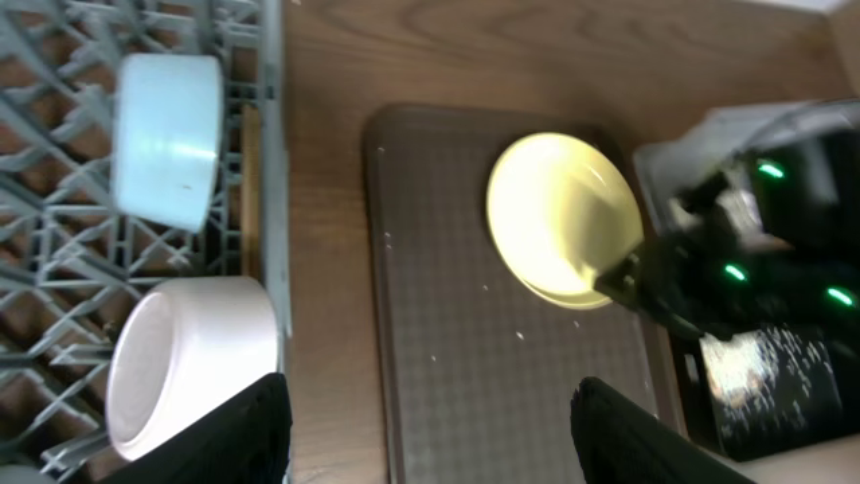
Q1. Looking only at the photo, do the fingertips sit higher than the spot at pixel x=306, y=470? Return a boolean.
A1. True

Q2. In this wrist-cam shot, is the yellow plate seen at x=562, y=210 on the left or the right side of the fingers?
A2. Right

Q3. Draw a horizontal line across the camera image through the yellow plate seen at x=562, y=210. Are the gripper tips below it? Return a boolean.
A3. True

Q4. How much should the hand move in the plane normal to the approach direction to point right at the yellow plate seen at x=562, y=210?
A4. 13.8 cm to the right; 10.3 cm down

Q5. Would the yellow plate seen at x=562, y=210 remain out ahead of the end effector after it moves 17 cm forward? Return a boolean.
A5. True

